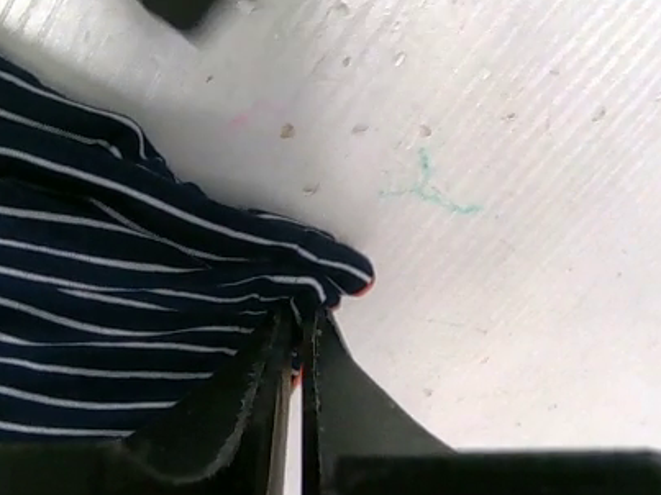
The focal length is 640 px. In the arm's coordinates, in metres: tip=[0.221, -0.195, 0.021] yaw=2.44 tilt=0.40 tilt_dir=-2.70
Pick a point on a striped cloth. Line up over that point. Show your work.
Striped cloth: at (18, 279)
Where the gripper would land: (294, 281)
Gap right in the image ≈ -0.060 m
Gap up in the image ≈ 0.014 m
Image right, in the arm's axes = (cos(yaw), sin(yaw)) = (cos(2.44), sin(2.44)) = (-0.764, 0.645)
Image up, in the arm's axes = (-sin(yaw), cos(yaw)) = (-0.645, -0.764)
Move = gap right × image right + gap up × image up = -0.060 × (-0.764, 0.645) + 0.014 × (-0.645, -0.764) = (0.037, -0.049) m
New position = tip + move = (0.221, -0.195) + (0.037, -0.049) = (0.258, -0.244) m
Length of the move = √(0.037² + (-0.049)²) = 0.061 m
Lined up before moving (within 0.02 m)? 0.061 ≥ 0.02, so no
